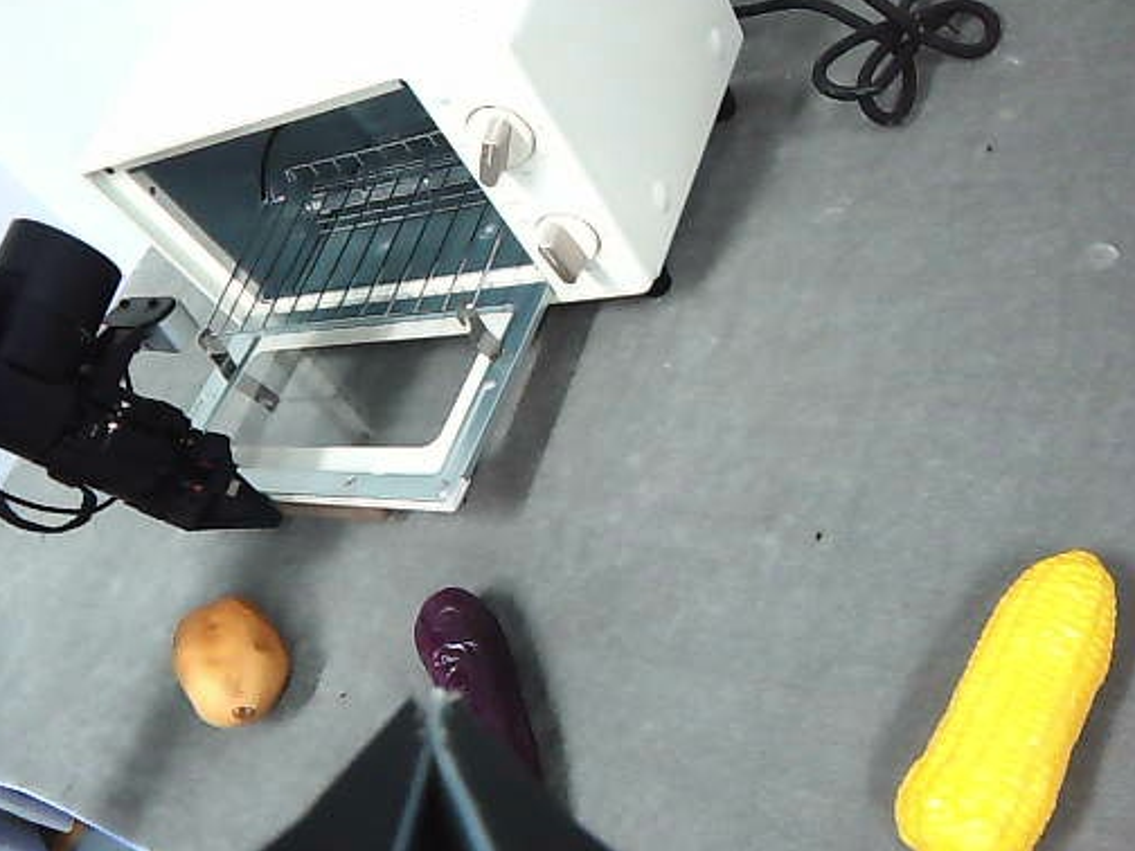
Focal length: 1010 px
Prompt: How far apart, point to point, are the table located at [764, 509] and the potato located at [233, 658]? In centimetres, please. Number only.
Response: 30.7

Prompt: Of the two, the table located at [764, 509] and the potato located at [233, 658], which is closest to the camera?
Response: table

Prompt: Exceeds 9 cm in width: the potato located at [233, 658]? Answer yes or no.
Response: no

